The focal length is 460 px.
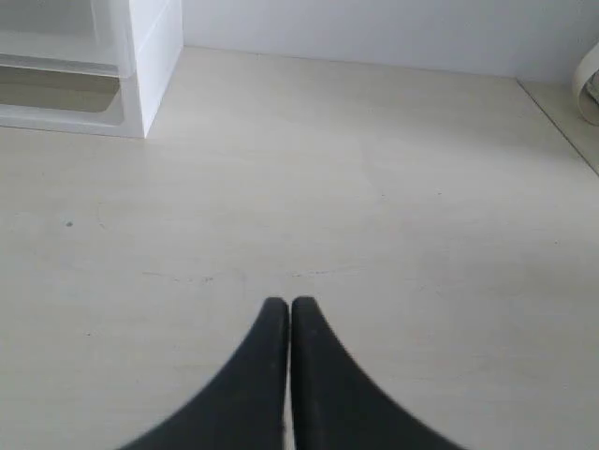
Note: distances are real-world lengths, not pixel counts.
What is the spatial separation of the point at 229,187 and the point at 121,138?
12.9cm

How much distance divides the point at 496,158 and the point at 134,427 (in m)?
0.437

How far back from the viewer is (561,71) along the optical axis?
2.272 ft

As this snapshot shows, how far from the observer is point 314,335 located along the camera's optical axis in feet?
0.310

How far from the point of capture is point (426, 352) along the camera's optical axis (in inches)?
12.00

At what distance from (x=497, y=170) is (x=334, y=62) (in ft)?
0.960

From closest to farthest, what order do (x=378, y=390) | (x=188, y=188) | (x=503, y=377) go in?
1. (x=378, y=390)
2. (x=503, y=377)
3. (x=188, y=188)

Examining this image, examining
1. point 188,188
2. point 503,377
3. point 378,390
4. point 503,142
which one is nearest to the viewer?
point 378,390

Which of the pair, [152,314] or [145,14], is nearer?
[152,314]

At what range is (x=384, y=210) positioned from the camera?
41.7cm

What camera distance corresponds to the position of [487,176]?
0.481 m

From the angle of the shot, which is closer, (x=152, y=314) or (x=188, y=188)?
(x=152, y=314)

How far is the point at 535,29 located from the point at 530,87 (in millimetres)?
80

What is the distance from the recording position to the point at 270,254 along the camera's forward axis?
35.8 centimetres

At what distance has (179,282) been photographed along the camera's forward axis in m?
0.326

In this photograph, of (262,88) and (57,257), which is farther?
(262,88)

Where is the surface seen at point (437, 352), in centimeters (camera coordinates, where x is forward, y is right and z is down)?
(30.6, 9.2, 9.6)

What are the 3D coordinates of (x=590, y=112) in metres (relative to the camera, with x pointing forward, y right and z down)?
(0.625, 0.392, -0.124)

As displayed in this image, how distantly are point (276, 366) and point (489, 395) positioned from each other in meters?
0.253

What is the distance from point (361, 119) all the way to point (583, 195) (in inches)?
9.65

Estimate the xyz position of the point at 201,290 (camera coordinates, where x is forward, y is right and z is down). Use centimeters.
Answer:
(32.3, -6.7, 5.9)

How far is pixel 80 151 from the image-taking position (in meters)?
0.431

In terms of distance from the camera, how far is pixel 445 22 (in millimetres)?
638
